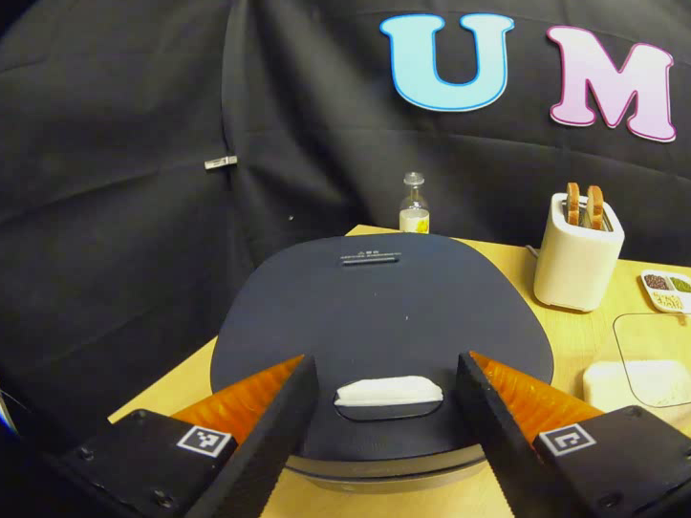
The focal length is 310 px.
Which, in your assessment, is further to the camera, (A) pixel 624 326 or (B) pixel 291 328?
(A) pixel 624 326

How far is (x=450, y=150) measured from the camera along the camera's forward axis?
64.9 cm

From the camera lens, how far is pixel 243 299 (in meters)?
0.22

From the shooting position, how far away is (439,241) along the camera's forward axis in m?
0.26

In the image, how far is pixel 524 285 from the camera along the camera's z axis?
0.49 m

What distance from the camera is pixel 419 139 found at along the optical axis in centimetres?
66.8

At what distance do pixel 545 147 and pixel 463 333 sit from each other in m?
0.62

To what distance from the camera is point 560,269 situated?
1.281 ft

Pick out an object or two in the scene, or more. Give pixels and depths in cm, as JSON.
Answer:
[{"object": "rice cooker", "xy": [377, 315], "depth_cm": 19.6}, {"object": "pale button", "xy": [388, 391], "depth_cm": 14.3}]

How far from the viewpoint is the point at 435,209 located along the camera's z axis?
0.73 metres

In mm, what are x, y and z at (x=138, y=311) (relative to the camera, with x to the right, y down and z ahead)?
(-556, 166, 668)

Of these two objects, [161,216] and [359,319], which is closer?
[359,319]

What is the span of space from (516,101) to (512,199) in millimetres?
267

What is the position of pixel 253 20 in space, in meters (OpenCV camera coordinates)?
(-0.324, -0.807, 0.630)

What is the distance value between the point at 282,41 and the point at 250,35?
0.460 ft

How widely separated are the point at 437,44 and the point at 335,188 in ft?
1.67

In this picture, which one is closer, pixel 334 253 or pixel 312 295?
pixel 312 295

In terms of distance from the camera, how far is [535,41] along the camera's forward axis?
419 mm
